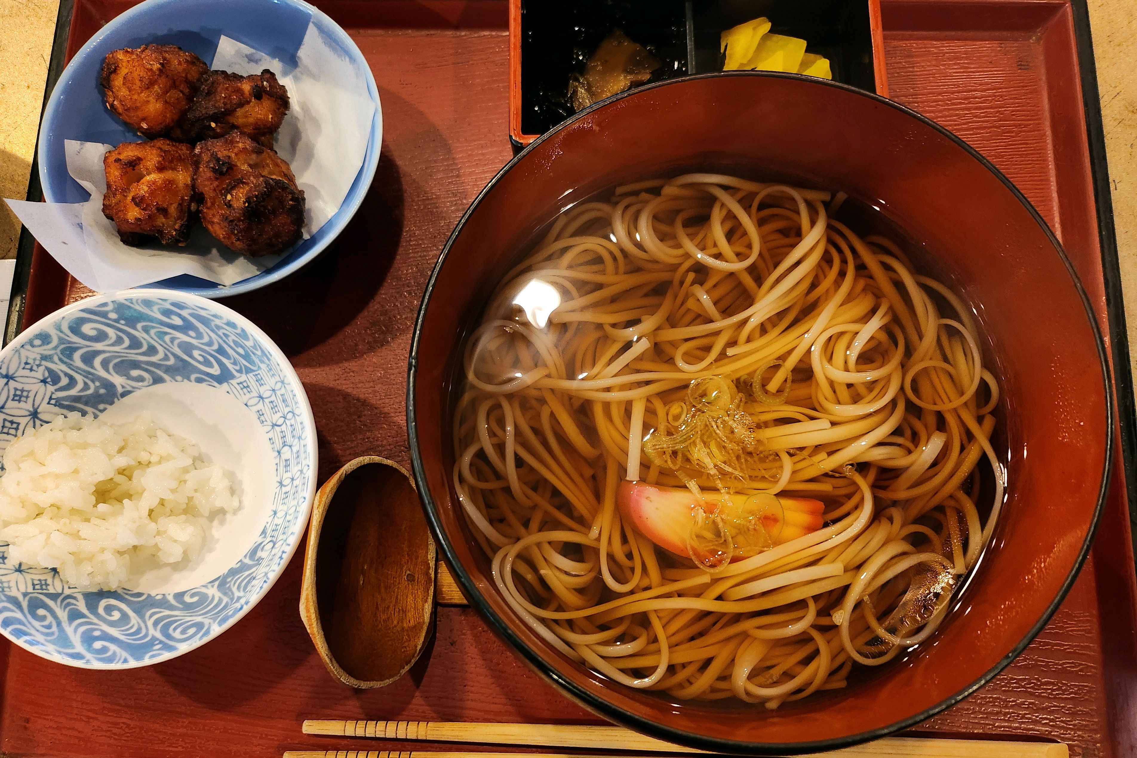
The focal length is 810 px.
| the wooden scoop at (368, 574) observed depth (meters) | 0.259 |
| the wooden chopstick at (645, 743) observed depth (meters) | 0.250 |
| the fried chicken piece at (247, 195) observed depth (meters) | 0.266 |
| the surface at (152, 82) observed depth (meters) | 0.286 |
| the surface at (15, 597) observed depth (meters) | 0.247 |
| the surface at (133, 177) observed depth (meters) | 0.283 |
